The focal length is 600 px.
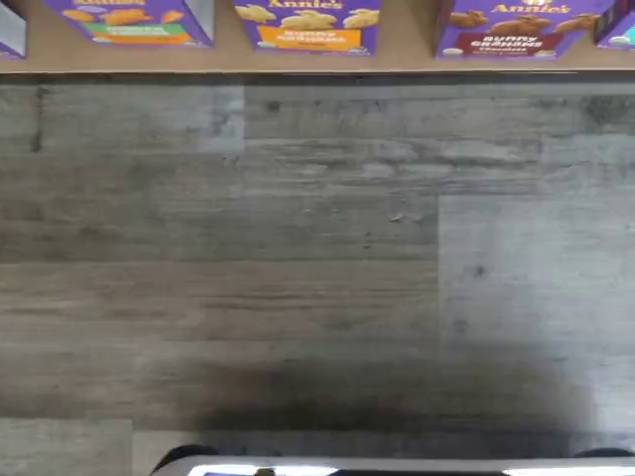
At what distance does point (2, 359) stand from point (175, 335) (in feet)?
0.742

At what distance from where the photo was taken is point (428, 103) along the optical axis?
758mm

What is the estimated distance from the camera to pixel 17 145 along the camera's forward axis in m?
0.779

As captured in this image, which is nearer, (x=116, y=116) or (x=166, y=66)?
(x=166, y=66)

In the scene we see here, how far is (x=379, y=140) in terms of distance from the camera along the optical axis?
0.759 m

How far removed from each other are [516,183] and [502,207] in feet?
0.112

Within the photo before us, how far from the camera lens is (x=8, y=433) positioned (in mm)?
774

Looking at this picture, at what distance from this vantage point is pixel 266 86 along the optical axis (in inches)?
30.15

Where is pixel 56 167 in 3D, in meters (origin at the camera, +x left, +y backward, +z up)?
(0.348, -0.776, 0.105)

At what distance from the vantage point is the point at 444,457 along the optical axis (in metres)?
0.751

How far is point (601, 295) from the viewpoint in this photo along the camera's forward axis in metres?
0.745

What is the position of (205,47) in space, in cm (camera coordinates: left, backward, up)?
(13.9, -69.4, 23.3)

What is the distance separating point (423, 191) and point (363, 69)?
0.168 m

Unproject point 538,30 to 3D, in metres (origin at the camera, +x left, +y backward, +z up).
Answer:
(-0.208, -0.591, 0.214)

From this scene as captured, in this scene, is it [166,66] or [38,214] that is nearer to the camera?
[166,66]

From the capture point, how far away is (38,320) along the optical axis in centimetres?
77.5

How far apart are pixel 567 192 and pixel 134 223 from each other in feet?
1.797

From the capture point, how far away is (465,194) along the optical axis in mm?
753

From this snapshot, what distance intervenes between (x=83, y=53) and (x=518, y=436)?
698 mm

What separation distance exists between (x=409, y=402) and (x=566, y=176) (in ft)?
1.126
